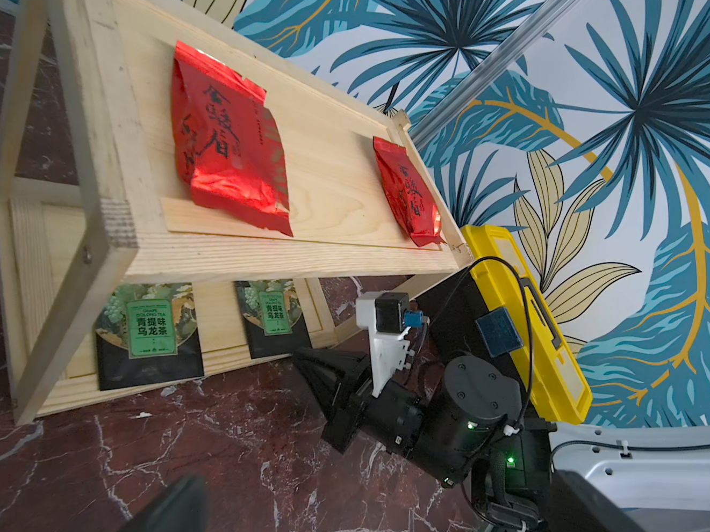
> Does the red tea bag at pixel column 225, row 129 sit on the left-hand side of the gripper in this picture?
yes
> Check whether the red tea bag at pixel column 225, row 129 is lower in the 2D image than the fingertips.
no
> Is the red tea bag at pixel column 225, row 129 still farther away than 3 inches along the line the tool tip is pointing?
yes
